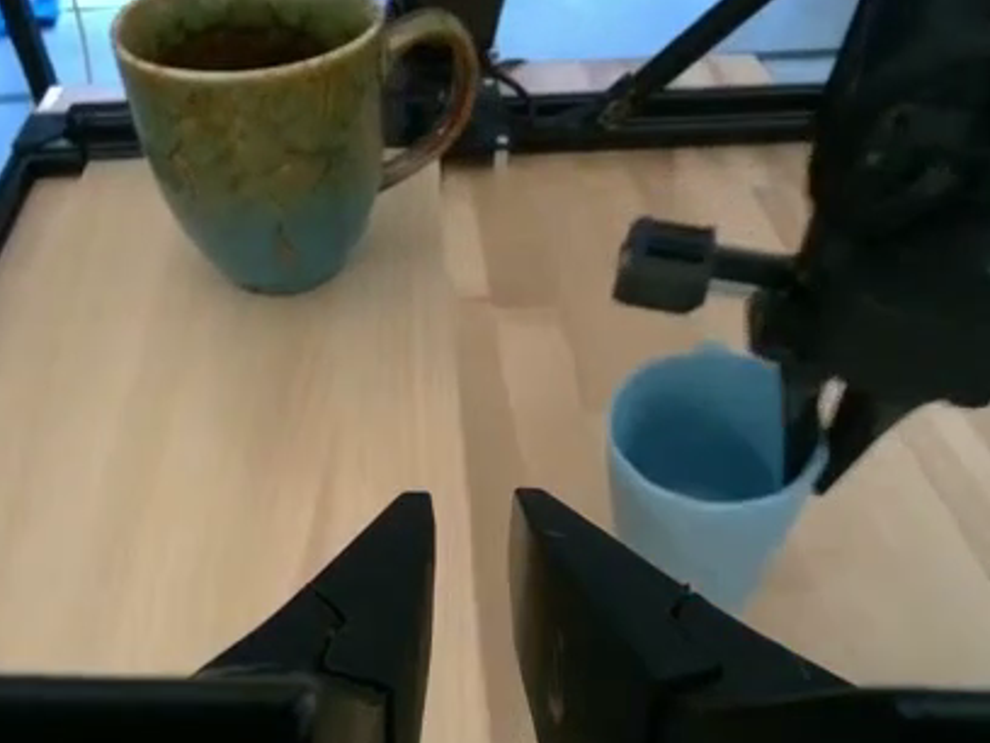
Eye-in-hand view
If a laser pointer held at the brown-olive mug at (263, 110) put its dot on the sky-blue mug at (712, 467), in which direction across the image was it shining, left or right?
right
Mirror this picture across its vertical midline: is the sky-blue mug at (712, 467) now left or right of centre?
left
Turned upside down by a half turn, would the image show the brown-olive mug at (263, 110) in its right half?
yes
